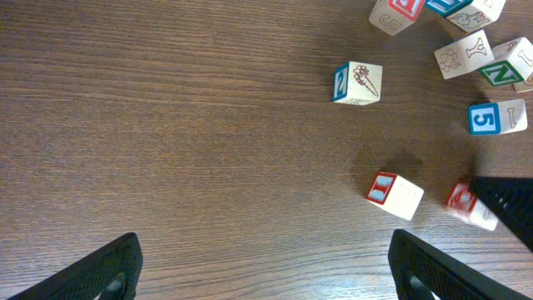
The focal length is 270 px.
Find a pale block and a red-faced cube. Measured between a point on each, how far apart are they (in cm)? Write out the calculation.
Pale block: at (465, 55), depth ≈ 24.3 cm
Red-faced cube: at (465, 207), depth ≈ 25.3 cm
Offset in the image plane ≈ 14.0 cm
Depth offset = 25.3 - 24.3 = 1.0 cm
Total distance = sqrt(offset in the image plane^2 + depth offset^2) = sqrt(14.0^2 + 1.0^2) = 14.0 cm
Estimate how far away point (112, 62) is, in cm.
21.8
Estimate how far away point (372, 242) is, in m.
0.26
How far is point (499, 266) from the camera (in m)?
0.29
